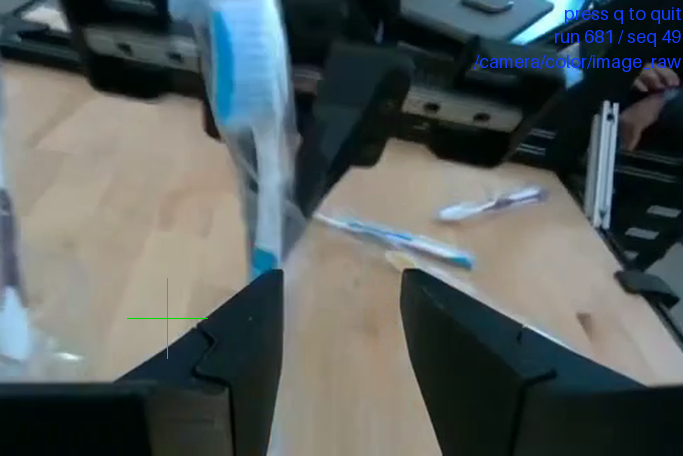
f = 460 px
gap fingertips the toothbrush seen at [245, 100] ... 50 millimetres
